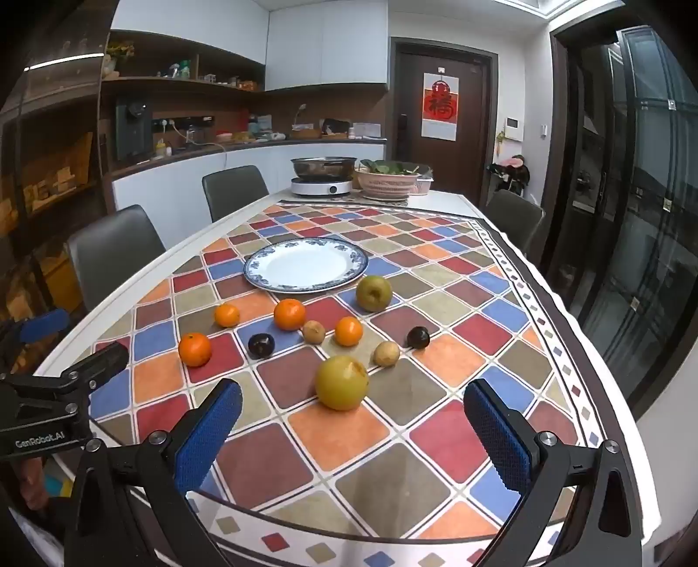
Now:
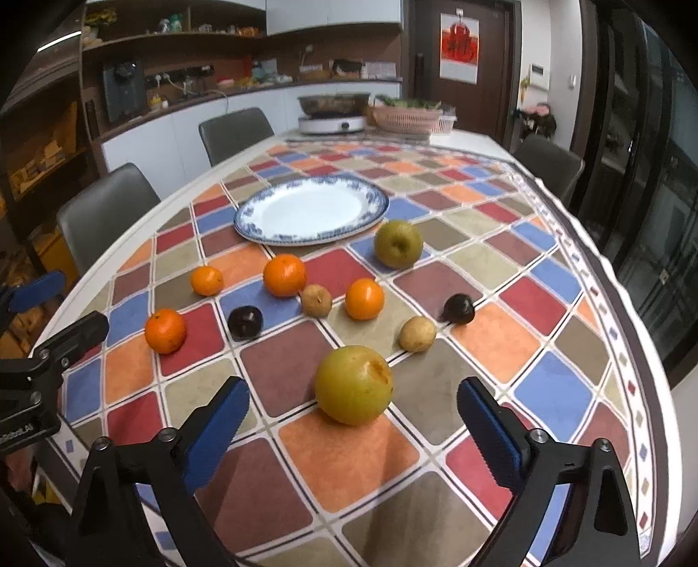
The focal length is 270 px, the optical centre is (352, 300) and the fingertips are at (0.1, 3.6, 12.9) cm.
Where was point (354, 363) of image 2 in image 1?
[342, 363]
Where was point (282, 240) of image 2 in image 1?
[284, 289]
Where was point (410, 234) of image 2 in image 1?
[382, 285]
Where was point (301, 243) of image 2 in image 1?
[300, 291]
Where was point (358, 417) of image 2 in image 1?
[344, 403]
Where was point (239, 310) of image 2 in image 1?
[257, 336]
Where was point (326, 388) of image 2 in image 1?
[322, 384]
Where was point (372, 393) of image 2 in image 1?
[354, 383]
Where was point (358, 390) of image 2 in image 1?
[345, 381]
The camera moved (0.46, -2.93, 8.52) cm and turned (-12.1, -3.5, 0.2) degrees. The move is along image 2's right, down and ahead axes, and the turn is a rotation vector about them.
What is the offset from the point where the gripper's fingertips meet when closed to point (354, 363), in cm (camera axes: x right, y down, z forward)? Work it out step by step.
In image 1: (342, 363)
Lens distortion: small
Without the rotation = (342, 363) rotated by (12.1, 3.5, -0.2) degrees = (359, 305)
Shift in y = 305 - 363 = -58 px
Pixels from centre = 305 - 300 = 5 px
Depth = (focal length * move down - pixels from centre * move ahead) / shift = (270 * (-2.93) - 5 * 8.52) / (-58) = (-791.1 - 42.6) / (-58) = -833.7 / (-58) = 14.4 cm
Right of the camera = (x - centre x) * depth / focal length = (354 - 352) * 14.4 / 270 = 0.1 cm
Down from the camera = (y - centre y) * depth / focal length = (363 - 300) * 14.4 / 270 = 3.4 cm
Offset = (right, down, depth) - fingertips = (0.1, 3.4, 14.4) - (0.1, 3.6, 12.9) = (0.0, -0.2, 1.5) cm
Between the fingers? maybe
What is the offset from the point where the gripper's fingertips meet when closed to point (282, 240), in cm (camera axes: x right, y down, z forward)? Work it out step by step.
In image 1: (284, 289)
Lens distortion: too large to triangulate
Estimated depth: about 29.0 cm
Right of the camera: about -8.0 cm
Down from the camera: about -6.7 cm
Offset = (right, down, depth) - fingertips = (-8.0, -6.7, 29.0) - (0.1, 3.6, 12.9) = (-8.1, -10.3, 16.1) cm
Between the fingers? no
